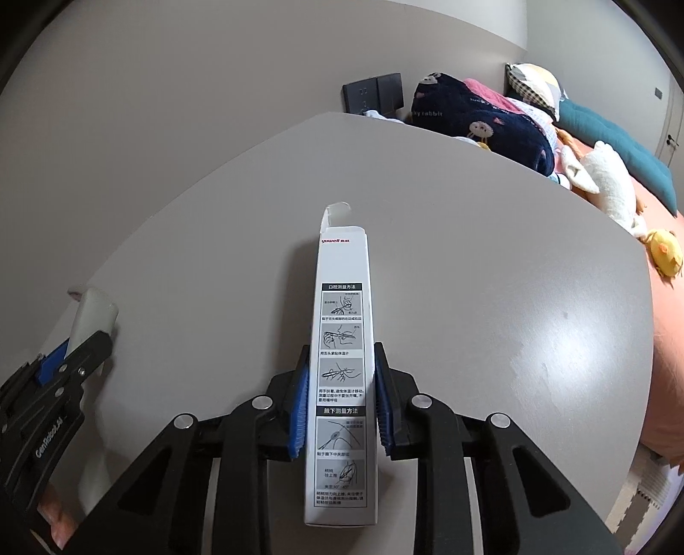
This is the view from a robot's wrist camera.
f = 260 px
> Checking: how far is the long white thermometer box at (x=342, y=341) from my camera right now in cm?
10.5
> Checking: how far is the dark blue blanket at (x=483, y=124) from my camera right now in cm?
35.5
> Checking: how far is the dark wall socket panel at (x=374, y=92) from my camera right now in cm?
40.8
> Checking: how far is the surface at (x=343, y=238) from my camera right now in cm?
14.1
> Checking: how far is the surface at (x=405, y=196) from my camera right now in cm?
20.3
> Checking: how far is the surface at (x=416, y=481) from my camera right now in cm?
8.8
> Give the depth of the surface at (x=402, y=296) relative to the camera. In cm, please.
14.8
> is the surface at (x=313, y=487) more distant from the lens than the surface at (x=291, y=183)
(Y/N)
N.
